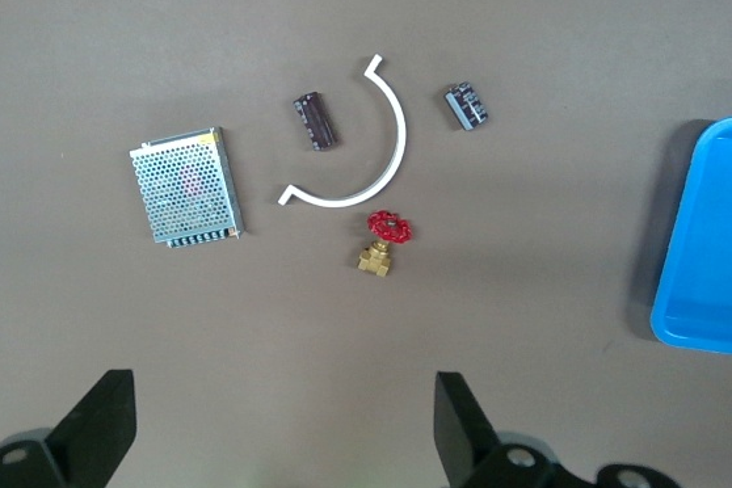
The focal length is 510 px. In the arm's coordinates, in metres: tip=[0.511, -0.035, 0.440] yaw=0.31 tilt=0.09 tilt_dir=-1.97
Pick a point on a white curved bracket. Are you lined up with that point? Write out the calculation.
White curved bracket: pixel (336, 202)
Spot straight below the gripper: (329, 203)
Error right in the picture ~ 0.008 m
Error up in the picture ~ 0.001 m
Picture right, in the arm's axes = (cos(yaw), sin(yaw)) = (cos(0.31), sin(0.31)) = (0.952, 0.305)
Picture up, in the arm's axes = (-sin(yaw), cos(yaw)) = (-0.305, 0.952)
Move = error right * picture right + error up * picture up = 0.008 * (0.952, 0.305) + 0.001 * (-0.305, 0.952) = (0.007, 0.003) m
Target = tip + move = (0.511, -0.035) + (0.007, 0.003) = (0.518, -0.032) m
Distance to move = sqrt(0.007**2 + 0.003**2) = 0.008 m
Lined up (within 0.02 m)? 0.008 < 0.02, so yes
